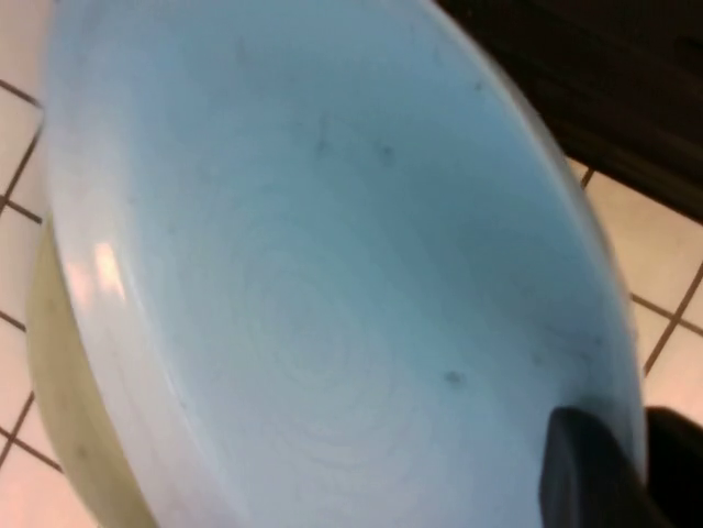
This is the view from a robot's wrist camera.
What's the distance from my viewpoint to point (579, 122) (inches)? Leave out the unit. 9.3
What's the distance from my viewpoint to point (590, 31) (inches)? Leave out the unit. 9.2
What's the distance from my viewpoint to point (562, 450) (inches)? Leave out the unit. 4.0
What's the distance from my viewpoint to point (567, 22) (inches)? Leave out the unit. 9.3
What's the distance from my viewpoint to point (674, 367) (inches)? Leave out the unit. 9.0
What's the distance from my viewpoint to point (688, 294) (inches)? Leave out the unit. 9.1
